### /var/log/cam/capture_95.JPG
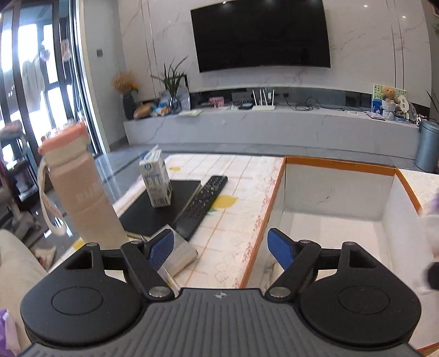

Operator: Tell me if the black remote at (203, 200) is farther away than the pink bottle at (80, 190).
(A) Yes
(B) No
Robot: A
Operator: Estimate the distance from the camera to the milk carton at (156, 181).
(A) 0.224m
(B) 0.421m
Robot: B
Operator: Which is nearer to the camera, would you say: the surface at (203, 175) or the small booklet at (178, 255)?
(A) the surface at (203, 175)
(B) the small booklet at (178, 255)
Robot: B
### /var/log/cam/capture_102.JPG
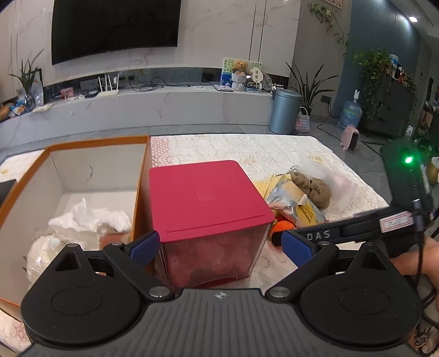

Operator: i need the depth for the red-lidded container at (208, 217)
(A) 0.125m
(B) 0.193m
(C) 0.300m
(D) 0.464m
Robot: B
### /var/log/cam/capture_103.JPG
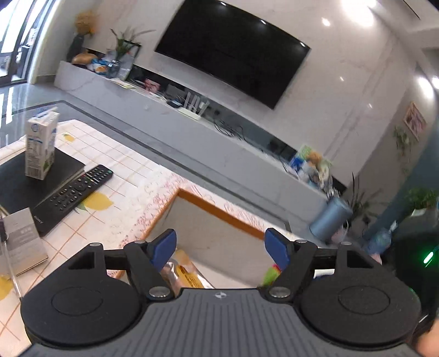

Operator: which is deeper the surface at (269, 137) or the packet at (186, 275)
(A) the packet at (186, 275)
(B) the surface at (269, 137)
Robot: B
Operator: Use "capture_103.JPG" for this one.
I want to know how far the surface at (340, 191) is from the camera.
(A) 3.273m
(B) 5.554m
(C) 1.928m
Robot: C
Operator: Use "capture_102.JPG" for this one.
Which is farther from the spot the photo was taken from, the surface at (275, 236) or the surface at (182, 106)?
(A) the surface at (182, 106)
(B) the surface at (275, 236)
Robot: A
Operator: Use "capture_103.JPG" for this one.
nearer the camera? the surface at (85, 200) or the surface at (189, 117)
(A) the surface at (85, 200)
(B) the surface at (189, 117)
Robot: A
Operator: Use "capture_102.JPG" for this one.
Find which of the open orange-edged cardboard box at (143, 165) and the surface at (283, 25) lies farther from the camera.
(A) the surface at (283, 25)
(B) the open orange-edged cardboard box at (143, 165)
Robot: A
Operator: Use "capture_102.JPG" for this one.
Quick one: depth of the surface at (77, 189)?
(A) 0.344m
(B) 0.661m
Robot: A
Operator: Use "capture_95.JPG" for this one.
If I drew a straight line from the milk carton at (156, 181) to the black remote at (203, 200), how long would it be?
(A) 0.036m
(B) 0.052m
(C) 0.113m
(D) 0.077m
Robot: C
